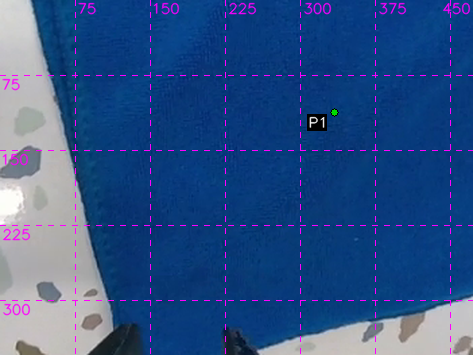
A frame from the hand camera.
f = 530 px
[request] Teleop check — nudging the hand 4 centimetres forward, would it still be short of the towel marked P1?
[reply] yep
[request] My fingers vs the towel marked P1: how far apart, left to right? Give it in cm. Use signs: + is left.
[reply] -5.5
